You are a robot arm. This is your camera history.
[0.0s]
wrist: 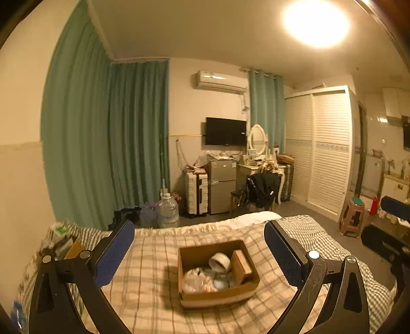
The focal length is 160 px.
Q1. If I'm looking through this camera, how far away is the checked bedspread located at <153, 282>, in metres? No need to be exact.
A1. 0.39

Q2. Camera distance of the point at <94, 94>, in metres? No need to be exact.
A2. 1.34

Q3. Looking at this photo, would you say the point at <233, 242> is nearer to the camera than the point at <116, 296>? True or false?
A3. false

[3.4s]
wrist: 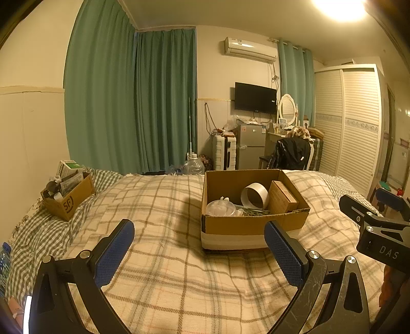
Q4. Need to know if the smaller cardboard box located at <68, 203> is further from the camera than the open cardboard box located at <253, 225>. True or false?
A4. true

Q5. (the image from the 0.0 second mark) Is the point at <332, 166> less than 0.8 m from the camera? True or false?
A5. false

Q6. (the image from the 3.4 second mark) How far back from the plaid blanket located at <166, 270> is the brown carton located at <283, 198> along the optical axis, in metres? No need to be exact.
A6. 0.11

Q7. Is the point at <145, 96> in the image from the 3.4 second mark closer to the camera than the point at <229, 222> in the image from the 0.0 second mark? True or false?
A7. false

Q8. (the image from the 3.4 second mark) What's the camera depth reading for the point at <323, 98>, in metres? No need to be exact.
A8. 1.95

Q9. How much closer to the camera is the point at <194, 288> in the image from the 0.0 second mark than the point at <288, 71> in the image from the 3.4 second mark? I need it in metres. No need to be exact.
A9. 1.65

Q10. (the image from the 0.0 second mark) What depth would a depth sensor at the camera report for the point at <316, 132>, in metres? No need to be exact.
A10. 2.04

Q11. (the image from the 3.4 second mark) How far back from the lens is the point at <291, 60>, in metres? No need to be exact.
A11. 1.89

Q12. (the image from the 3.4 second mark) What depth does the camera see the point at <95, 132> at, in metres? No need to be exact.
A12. 1.06

